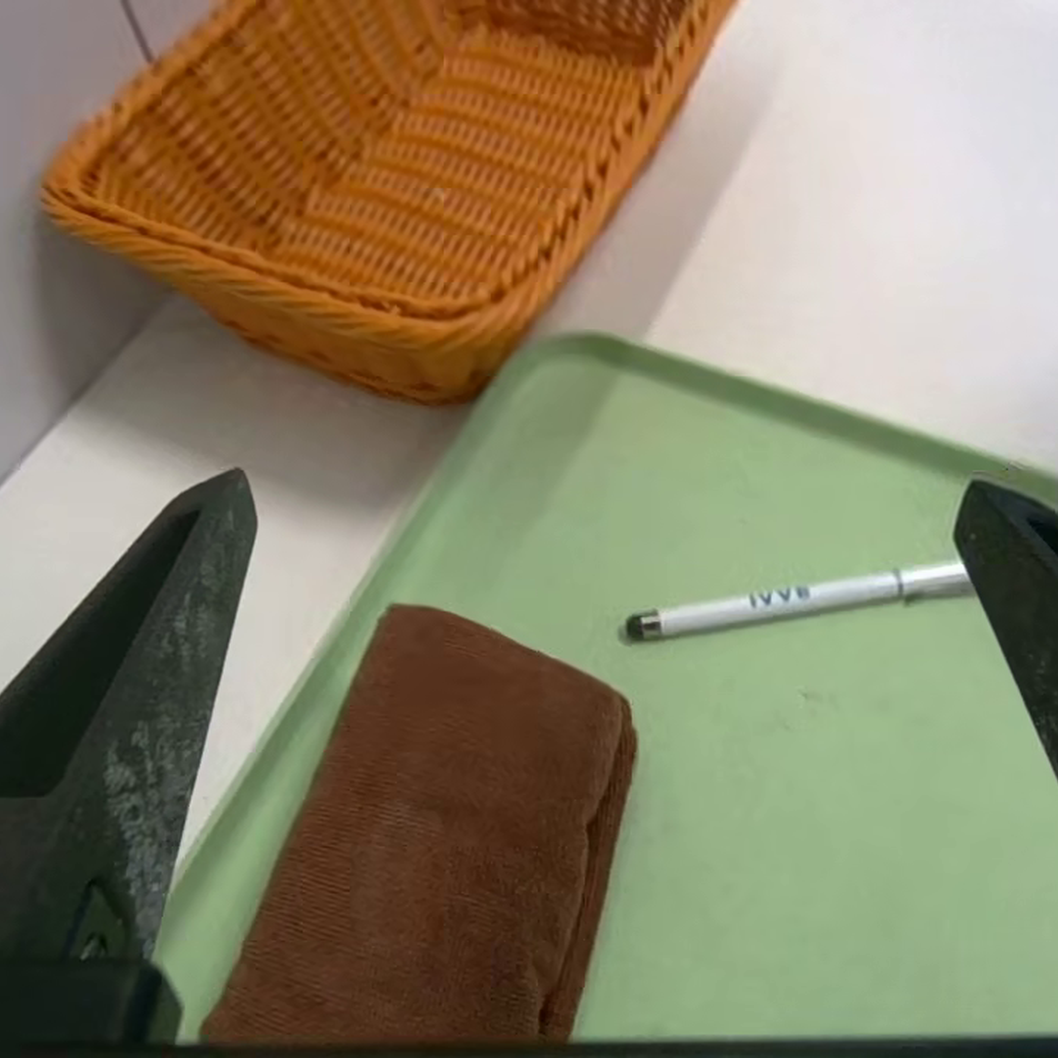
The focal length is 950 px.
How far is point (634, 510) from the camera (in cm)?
34.9
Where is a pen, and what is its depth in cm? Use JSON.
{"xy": [920, 582], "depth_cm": 31.7}
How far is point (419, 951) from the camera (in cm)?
21.9
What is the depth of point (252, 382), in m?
0.400
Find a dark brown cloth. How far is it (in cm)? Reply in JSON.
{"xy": [423, 930], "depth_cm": 22.1}
